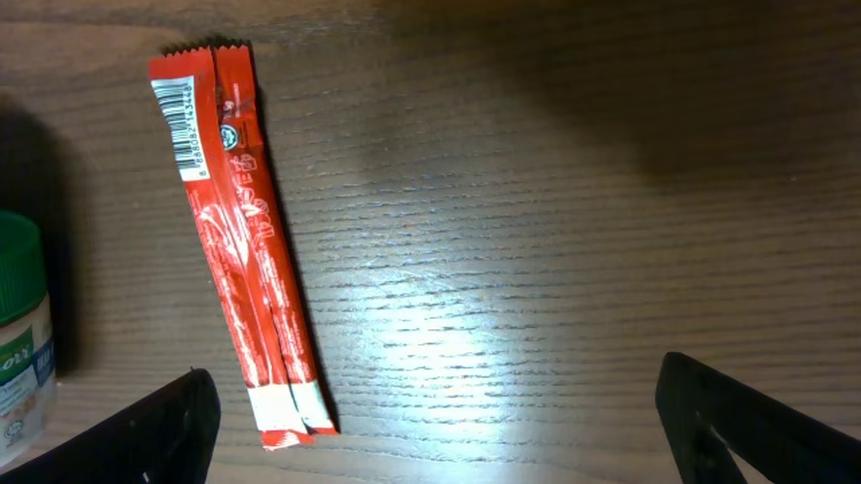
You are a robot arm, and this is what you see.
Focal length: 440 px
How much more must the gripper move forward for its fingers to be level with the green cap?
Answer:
Around 2.4 inches forward.
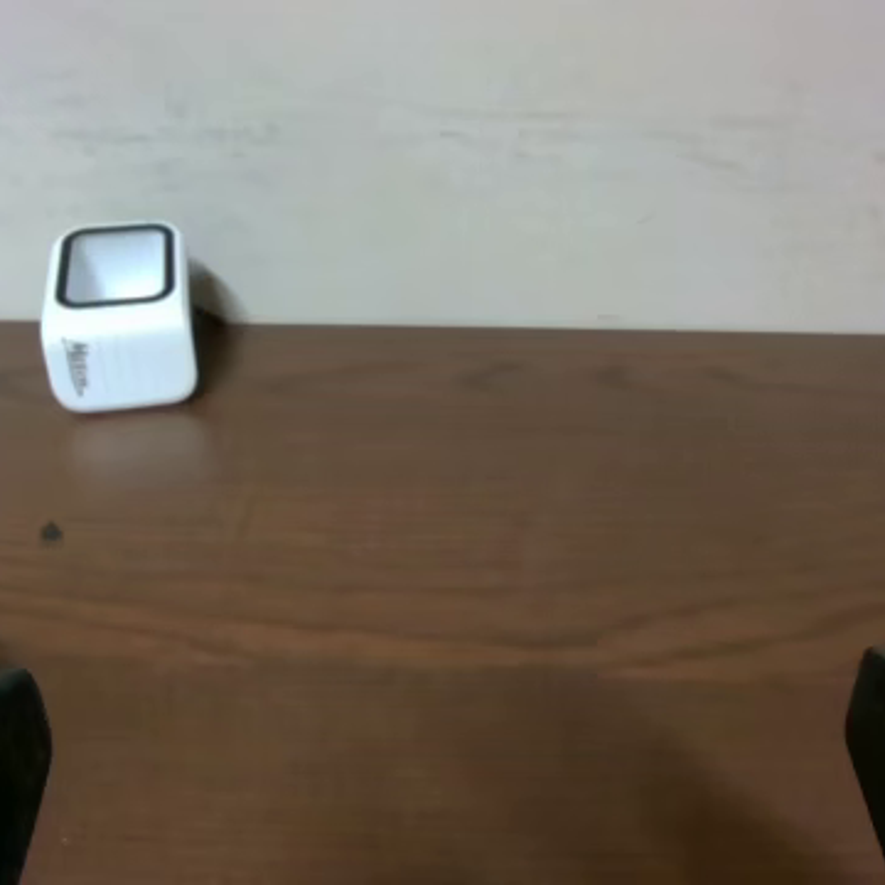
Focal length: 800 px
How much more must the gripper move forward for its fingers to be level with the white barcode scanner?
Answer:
Around 15.2 inches forward.
